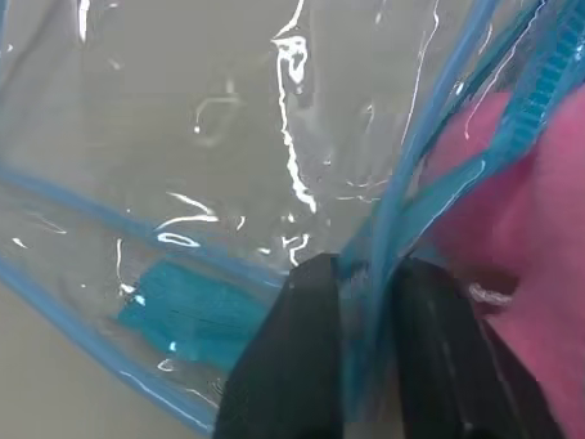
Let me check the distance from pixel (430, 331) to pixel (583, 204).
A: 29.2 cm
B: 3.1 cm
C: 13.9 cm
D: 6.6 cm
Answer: B: 3.1 cm
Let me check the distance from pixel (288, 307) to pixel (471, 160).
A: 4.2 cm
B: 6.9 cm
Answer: A: 4.2 cm
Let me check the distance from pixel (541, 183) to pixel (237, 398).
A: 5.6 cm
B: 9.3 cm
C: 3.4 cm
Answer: A: 5.6 cm
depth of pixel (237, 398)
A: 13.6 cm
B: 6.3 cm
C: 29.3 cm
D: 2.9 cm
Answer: B: 6.3 cm
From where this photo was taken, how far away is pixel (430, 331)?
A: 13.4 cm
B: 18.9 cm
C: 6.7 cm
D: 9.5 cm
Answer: C: 6.7 cm
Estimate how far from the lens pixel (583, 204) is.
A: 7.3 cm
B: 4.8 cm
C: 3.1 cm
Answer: A: 7.3 cm
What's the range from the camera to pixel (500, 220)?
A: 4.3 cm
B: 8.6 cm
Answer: B: 8.6 cm
